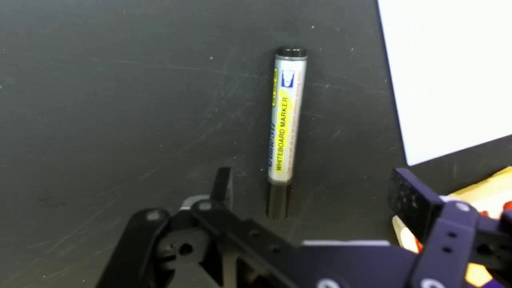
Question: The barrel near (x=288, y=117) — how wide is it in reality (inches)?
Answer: 0.7 inches

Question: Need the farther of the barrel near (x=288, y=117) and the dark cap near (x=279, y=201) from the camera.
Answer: The dark cap

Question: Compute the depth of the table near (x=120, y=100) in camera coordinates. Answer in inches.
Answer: 7.7 inches

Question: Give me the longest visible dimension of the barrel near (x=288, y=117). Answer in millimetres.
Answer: 95 millimetres

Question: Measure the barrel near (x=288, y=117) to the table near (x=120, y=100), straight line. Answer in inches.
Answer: 4.4 inches

